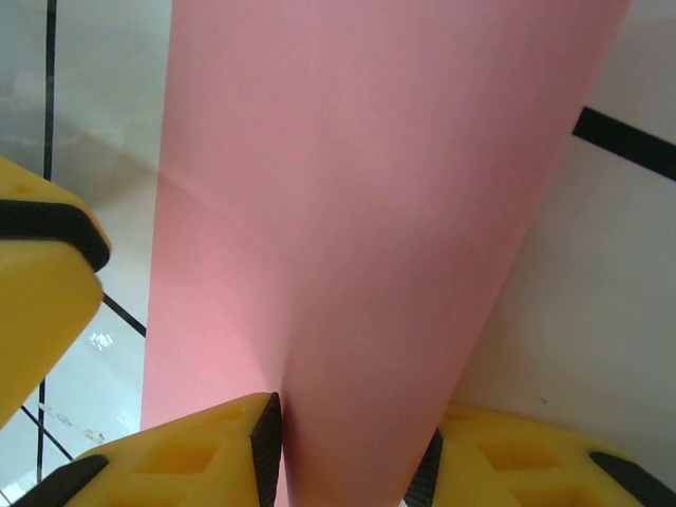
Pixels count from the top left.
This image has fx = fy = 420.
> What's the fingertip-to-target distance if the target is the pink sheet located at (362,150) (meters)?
I estimate 0.058m.
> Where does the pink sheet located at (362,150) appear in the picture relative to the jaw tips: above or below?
In the picture, the pink sheet located at (362,150) is above the jaw tips.
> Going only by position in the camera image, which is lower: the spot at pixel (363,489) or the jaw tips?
In the camera image, the spot at pixel (363,489) appears lower than the jaw tips.
